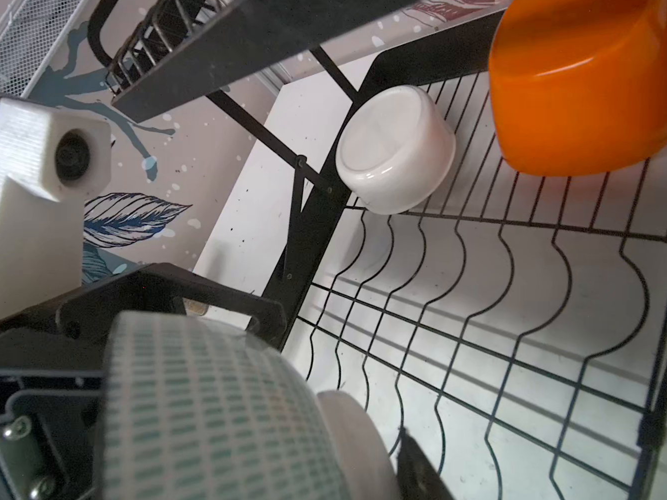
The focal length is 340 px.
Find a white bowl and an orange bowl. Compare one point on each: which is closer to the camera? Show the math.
White bowl: pixel (399, 145), depth: about 28.3 cm
Orange bowl: pixel (592, 63), depth: about 18.0 cm
Compare the depths: 18.0 < 28.3
Answer: orange bowl
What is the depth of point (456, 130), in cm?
31.9
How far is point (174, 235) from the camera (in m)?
0.681
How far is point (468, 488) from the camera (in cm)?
20.8
